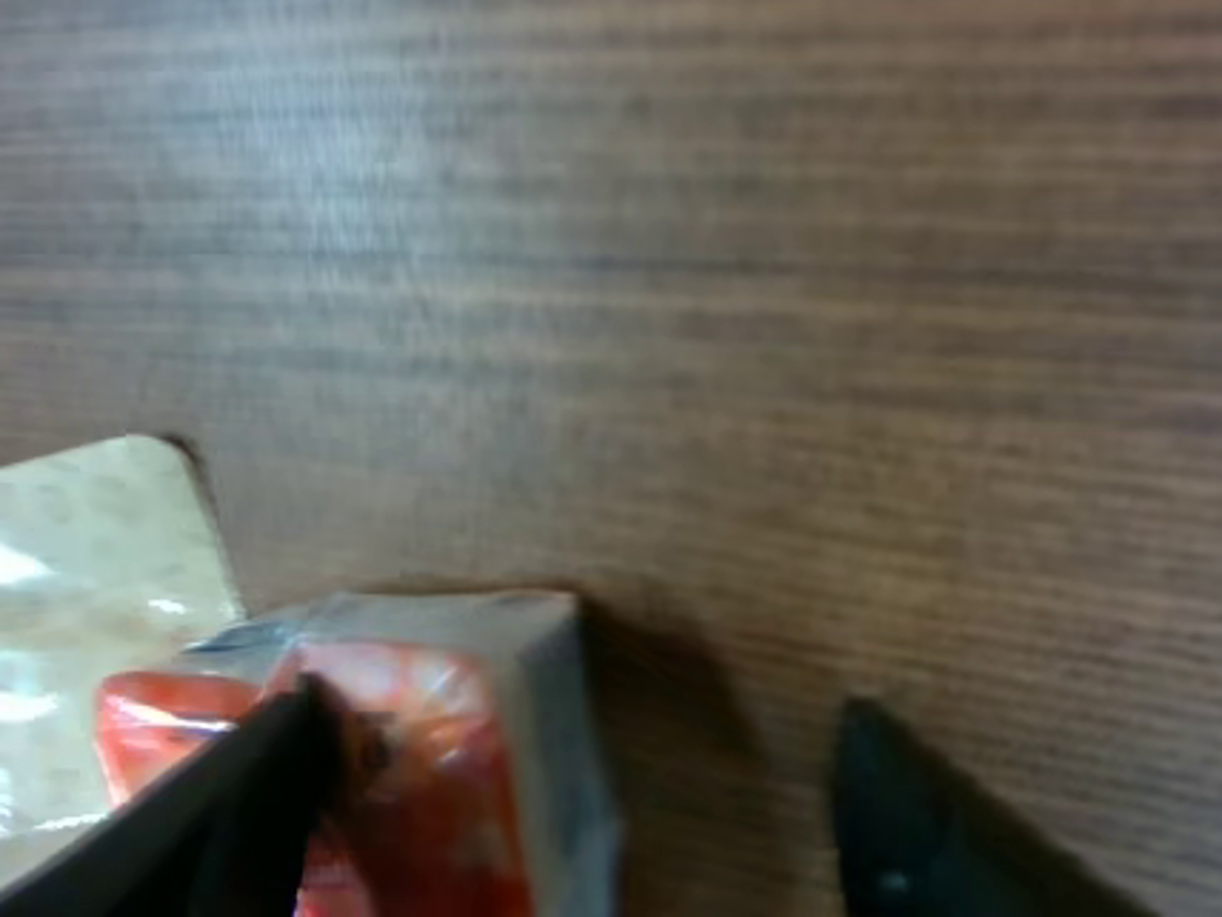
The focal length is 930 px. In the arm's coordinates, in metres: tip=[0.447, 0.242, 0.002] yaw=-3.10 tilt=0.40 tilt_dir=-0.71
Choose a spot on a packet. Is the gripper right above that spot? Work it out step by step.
Packet: pixel (472, 832)
Going straight down, the gripper lands at: (572, 740)
Gap right in the image ≈ -0.006 m
Gap up in the image ≈ -0.005 m
Image right, in the arm's axes = (cos(yaw), sin(yaw)) = (cos(-3.10), sin(-3.10)) = (-0.999, -0.042)
Image up, in the arm's axes = (-sin(yaw), cos(yaw)) = (0.042, -0.999)
Move = gap right × image right + gap up × image up = -0.006 × (-0.999, -0.042) + (-0.005) × (0.042, -0.999) = (0.006, 0.005) m
Target = tip + move = (0.447, 0.242) + (0.006, 0.005) = (0.453, 0.247) m
Length of the move = √(0.006² + 0.005²) = 0.008 m
Lined up (within 0.02 m)? 0.008 < 0.02, so yes
